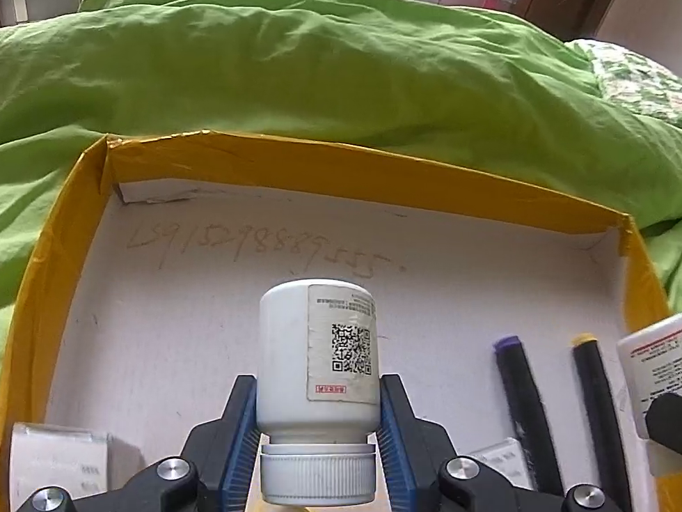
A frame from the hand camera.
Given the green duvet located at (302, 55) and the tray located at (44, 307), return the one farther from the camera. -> The green duvet
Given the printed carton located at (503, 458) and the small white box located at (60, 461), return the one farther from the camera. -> The printed carton
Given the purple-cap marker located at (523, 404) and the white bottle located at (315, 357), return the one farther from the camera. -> The purple-cap marker
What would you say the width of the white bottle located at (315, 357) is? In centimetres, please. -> 3.0 centimetres
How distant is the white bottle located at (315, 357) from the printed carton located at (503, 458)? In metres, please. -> 0.093 metres
